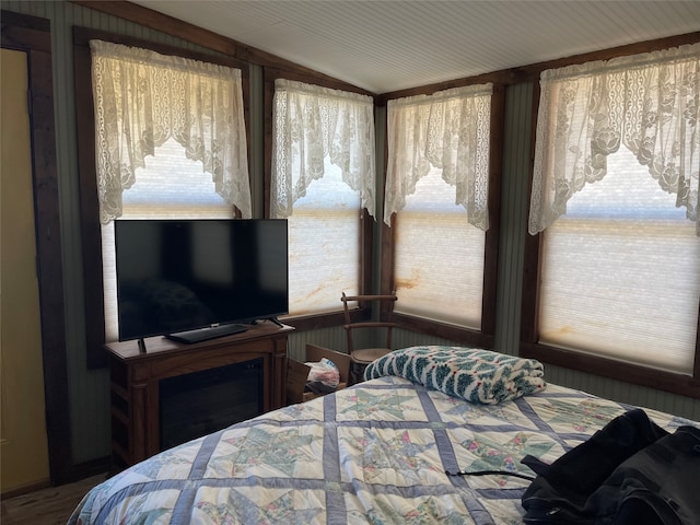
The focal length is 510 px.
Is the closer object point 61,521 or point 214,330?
point 61,521

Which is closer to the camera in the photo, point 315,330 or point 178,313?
point 178,313

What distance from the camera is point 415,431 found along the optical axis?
1.86 metres

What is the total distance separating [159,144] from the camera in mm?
2936

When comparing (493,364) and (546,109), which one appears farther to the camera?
(546,109)

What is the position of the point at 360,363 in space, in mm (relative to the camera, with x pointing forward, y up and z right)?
(3568, -704, 72)

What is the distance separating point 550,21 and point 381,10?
0.86 metres

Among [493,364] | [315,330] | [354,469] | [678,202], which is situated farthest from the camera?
[315,330]

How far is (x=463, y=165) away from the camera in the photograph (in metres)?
3.56

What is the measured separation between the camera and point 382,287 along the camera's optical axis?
167 inches

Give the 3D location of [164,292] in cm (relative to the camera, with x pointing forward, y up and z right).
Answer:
(274, -16, -99)

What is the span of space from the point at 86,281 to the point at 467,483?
7.52 feet

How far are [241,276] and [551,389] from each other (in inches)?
71.2

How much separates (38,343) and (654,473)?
2.81m

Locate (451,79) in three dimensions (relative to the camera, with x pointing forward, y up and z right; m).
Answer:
(3.64, 1.30, 0.72)

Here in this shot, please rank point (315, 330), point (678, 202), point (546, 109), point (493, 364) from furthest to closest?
1. point (315, 330)
2. point (546, 109)
3. point (678, 202)
4. point (493, 364)

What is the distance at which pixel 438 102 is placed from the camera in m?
3.70

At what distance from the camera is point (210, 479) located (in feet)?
4.85

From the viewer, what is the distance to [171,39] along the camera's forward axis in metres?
3.05

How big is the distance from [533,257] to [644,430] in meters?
1.83

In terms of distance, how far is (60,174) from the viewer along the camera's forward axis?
8.89 feet

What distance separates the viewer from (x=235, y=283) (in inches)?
120

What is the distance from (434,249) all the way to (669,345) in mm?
1670
